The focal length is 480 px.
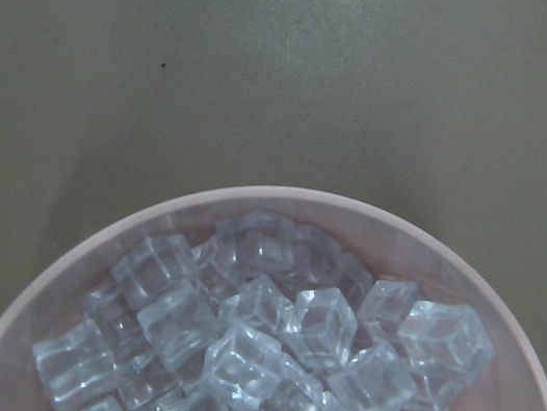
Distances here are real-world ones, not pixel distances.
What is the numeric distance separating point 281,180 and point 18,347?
0.142 metres

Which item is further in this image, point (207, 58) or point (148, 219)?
point (207, 58)

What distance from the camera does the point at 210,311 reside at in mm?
188

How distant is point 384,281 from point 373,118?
0.098 m

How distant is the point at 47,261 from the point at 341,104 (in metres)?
0.170

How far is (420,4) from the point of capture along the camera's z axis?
260 mm

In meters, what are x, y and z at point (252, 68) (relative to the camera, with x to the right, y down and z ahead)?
(-0.011, -0.071, 0.248)

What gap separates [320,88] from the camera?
0.253m

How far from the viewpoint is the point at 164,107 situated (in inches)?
9.54

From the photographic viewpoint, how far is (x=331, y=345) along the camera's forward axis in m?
0.194

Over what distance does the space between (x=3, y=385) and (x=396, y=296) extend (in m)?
0.145

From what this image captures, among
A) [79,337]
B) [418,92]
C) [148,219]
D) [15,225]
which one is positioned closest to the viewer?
[148,219]

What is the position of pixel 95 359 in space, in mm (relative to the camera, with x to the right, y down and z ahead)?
(-68, 58, 180)

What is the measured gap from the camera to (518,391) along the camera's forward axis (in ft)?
0.570

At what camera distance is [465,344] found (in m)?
0.181

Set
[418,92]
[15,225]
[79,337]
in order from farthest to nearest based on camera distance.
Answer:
1. [418,92]
2. [15,225]
3. [79,337]

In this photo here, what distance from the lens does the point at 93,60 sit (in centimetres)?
23.8

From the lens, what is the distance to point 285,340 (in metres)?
0.192

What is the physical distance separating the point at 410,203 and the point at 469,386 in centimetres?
9.8

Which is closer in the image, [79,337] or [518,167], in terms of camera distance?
[79,337]

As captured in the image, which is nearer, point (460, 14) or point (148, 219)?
point (148, 219)

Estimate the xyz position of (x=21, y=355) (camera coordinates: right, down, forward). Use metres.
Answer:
(-0.087, 0.052, 0.163)

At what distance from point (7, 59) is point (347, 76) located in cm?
17.3
